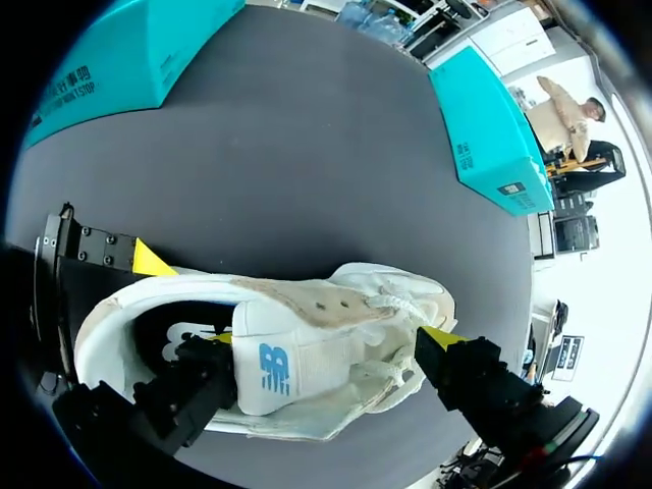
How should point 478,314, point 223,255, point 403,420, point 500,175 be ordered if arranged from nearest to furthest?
point 223,255, point 403,420, point 500,175, point 478,314

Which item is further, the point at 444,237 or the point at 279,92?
the point at 444,237

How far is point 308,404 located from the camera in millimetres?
82

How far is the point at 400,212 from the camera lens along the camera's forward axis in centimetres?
24.0

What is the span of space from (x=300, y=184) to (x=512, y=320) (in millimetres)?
623

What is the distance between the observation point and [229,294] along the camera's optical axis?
0.081 m

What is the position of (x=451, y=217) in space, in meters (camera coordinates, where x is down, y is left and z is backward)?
(-0.051, -0.168, -0.290)

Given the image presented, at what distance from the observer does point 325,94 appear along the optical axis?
0.207 m

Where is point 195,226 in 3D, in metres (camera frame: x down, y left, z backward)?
(-0.019, 0.116, -0.142)

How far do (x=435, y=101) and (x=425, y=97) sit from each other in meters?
0.034

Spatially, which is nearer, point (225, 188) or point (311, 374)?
point (311, 374)

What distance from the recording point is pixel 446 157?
0.305 m

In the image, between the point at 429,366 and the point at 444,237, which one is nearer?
the point at 429,366

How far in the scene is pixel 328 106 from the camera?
0.680ft

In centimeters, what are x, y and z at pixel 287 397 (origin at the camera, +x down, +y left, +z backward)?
(6.6, 2.4, -7.8)

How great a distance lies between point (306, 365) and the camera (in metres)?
0.089

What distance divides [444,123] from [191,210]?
42.5 cm

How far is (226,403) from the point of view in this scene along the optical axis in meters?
0.061

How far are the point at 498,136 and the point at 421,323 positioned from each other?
1.030 feet

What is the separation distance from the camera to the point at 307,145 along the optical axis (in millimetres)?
192

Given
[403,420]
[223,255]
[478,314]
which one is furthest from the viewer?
[478,314]

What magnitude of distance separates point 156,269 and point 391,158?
261 millimetres
